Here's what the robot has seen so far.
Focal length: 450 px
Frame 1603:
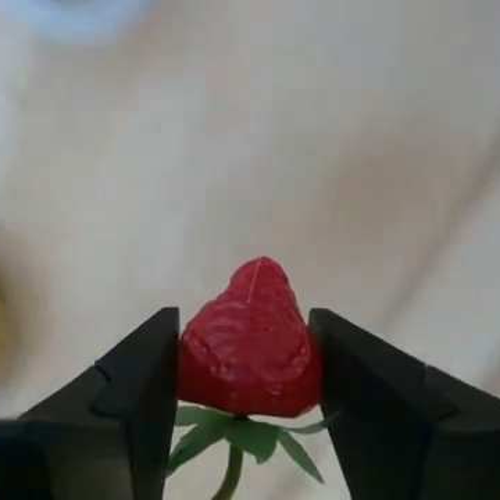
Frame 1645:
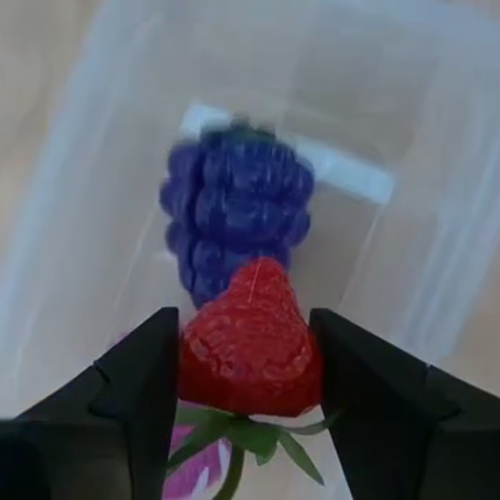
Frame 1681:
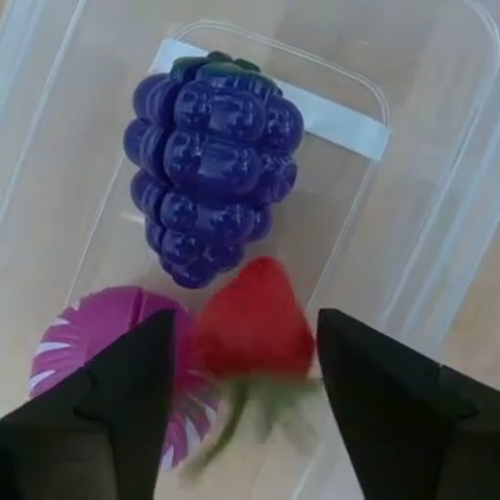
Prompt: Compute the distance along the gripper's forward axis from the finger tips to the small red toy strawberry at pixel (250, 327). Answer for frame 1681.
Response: Roughly 0.006 m

